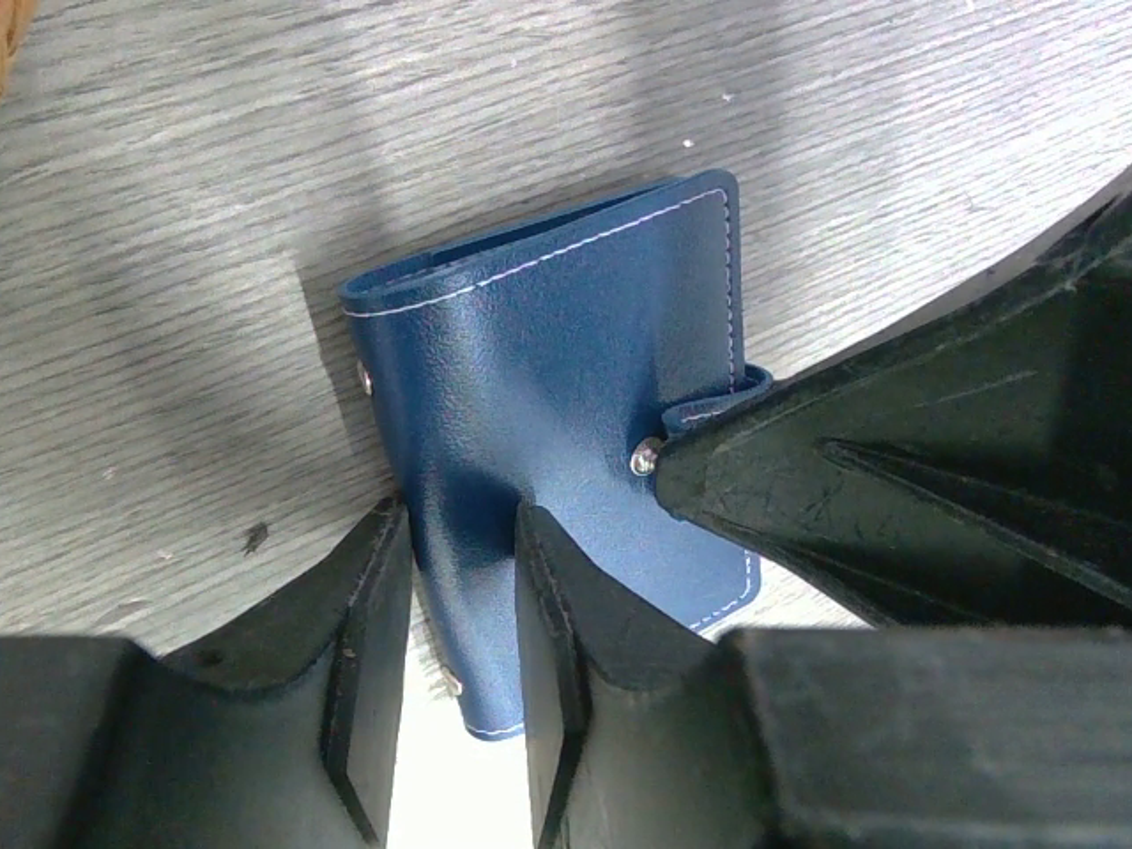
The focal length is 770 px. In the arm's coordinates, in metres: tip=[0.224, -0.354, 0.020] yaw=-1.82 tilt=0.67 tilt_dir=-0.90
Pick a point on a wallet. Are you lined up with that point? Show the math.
Wallet: at (547, 336)
Spot straight below the gripper: (456, 520)
Error right in the picture ≈ 0.014 m
Error up in the picture ≈ 0.037 m
Picture right, in the arm's axes = (cos(yaw), sin(yaw)) = (cos(-1.82), sin(-1.82)) = (-0.247, -0.969)
Picture up, in the arm's axes = (-sin(yaw), cos(yaw)) = (0.969, -0.247)
Move = error right · picture right + error up · picture up = 0.014 · (-0.247, -0.969) + 0.037 · (0.969, -0.247) = (0.032, -0.023) m
Goal = tip + move = (0.224, -0.354) + (0.032, -0.023) = (0.256, -0.377) m
Length of the move = √(0.032² + (-0.023)²) = 0.039 m
Lined up (within 0.02 m)? 0.039 ≥ 0.02, so no
